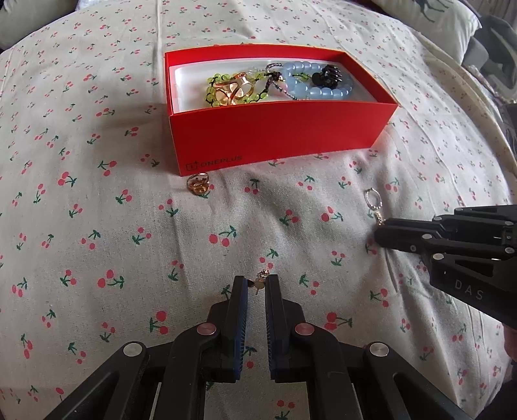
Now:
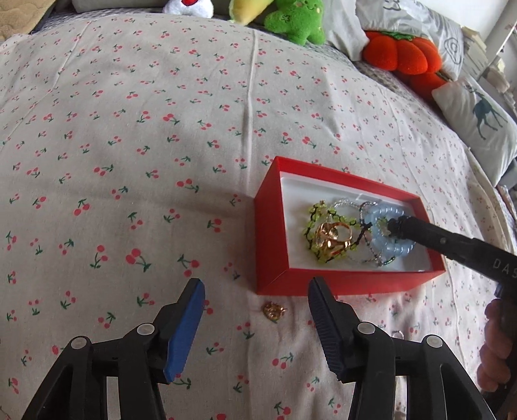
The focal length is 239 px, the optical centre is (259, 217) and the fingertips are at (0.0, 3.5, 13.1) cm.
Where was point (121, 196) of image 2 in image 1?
[54, 144]
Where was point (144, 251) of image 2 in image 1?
[71, 171]
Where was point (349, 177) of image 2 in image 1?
[249, 47]
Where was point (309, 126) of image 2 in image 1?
[219, 37]
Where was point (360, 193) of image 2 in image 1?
[269, 59]
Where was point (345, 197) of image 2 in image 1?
[252, 67]
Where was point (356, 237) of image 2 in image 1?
[263, 86]
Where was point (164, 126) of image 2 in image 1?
[85, 84]
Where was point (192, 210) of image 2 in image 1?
[110, 128]
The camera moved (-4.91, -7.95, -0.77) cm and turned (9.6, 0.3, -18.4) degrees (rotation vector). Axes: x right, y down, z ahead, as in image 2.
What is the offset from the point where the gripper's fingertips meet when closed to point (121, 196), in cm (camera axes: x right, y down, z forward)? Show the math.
Match in image 1: (54, 144)
Lens distortion: too large to triangulate
Estimated depth ≈ 16.9 cm
Right of the camera ≈ -11.1 cm
Down from the camera ≈ -1.7 cm
From the fingertips = (right, down, depth) − fingertips = (-11.1, -1.7, 16.9) − (0.0, 3.5, 13.1) = (-11.1, -5.2, 3.8) cm
Between the fingers? no
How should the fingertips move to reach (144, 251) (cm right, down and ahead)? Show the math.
Match in image 1: (71, 171)
Lens distortion: too large to triangulate
Estimated depth ≈ 15.5 cm
Right of the camera ≈ -8.2 cm
Down from the camera ≈ 2.4 cm
From the fingertips = (right, down, depth) − fingertips = (-8.2, 2.4, 15.5) − (0.0, 3.5, 13.1) = (-8.2, -1.1, 2.4) cm
Between the fingers? no
